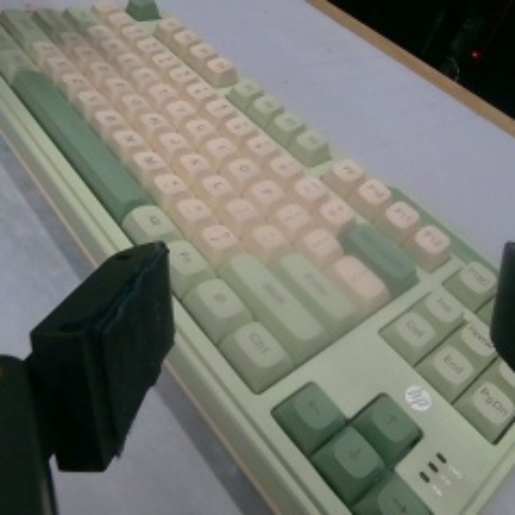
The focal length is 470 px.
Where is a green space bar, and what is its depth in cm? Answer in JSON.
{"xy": [108, 179], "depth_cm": 20.3}
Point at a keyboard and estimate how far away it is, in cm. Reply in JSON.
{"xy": [374, 415], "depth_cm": 15.7}
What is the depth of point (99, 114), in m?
0.232
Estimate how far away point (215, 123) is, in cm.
25.5
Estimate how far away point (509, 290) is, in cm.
9.4
